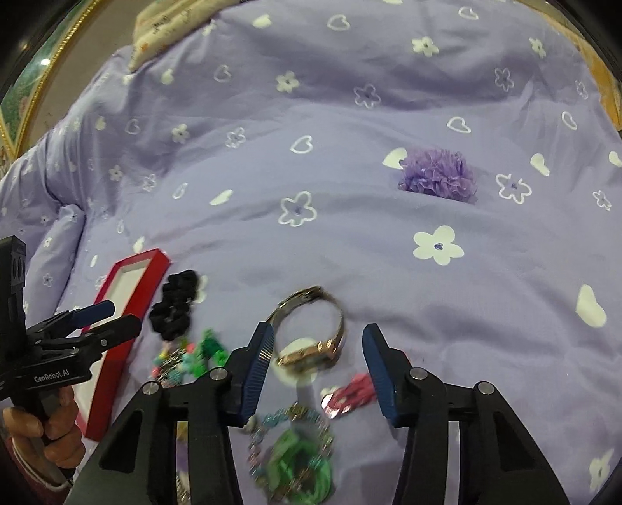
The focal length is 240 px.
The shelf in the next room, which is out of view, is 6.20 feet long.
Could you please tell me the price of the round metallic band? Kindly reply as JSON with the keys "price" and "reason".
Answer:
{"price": null, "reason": "I'm sorry, but the price can't be determined from the photo."}
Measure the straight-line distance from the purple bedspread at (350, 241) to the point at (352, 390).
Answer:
~12.3 cm
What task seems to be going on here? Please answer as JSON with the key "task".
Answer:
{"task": "Handling or sorting small accessories on a patterned sheet with hand-held grippers"}
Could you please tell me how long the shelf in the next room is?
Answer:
The shelf in the next room is 6.20 feet long.
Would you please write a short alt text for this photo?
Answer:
Black grippers are held above small accessories and a red-edged box on a purple sheet with hearts and flowers.
